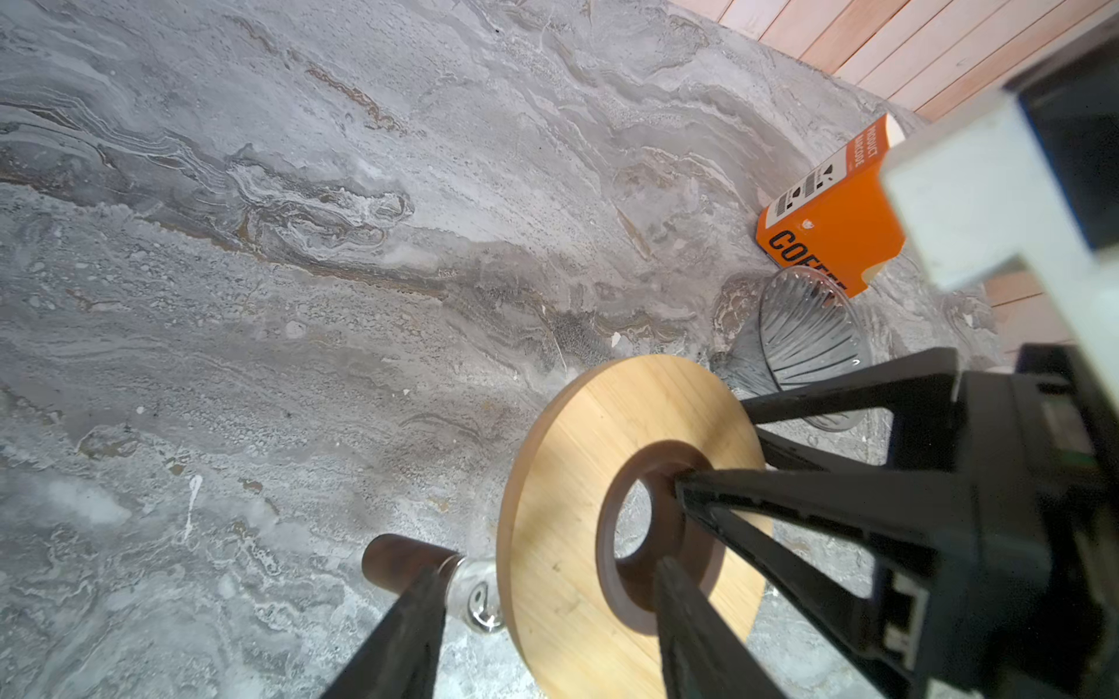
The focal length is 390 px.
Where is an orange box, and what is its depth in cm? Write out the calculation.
Location: (829, 226)
Opposite edges: (815, 167), (888, 260)
Span in pixels = √((888 − 815)² + (260 − 167)²) = 118 px
Physical span ≈ 9.9 cm
Distance = focal length × physical span / span in pixels = 390 × 9.9 / 118 = 32.7 cm
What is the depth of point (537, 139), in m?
0.327
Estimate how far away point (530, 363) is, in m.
0.280
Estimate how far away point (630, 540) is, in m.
0.278
